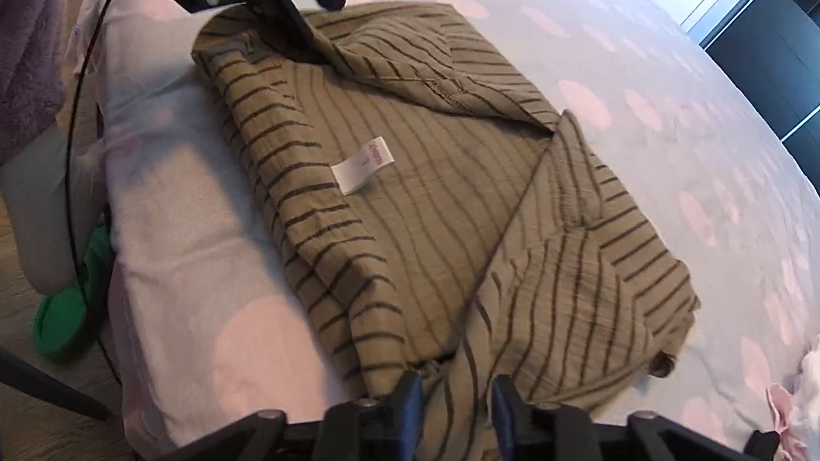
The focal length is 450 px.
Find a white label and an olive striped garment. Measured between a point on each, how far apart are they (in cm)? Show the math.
White label: at (352, 173), depth ~ 20.4 cm
Olive striped garment: at (494, 251), depth ~ 21.6 cm
Offset in the image plane ~ 7.7 cm
Depth offset = 21.6 - 20.4 = 1.2 cm
Total distance = sqrt(offset in the image plane**2 + depth offset**2) = sqrt(7.7**2 + 1.2**2) = 7.8 cm
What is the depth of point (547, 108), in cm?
27.8
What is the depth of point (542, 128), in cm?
26.6
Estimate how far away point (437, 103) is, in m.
0.247
